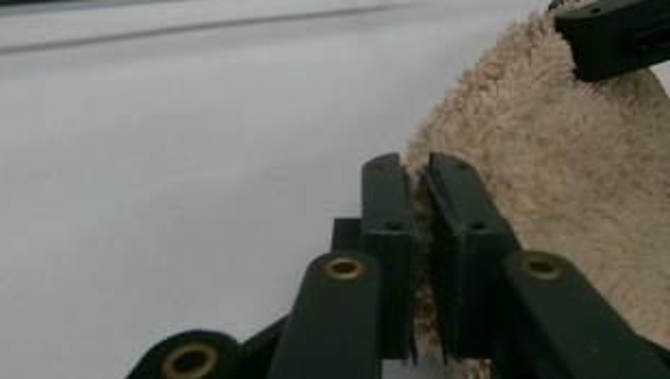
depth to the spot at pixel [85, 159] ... 0.155 m.
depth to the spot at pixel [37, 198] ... 0.146 m.
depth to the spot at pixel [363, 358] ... 0.054 m.
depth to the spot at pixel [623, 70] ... 0.135 m.
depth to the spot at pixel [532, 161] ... 0.120 m.
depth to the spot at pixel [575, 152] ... 0.128 m.
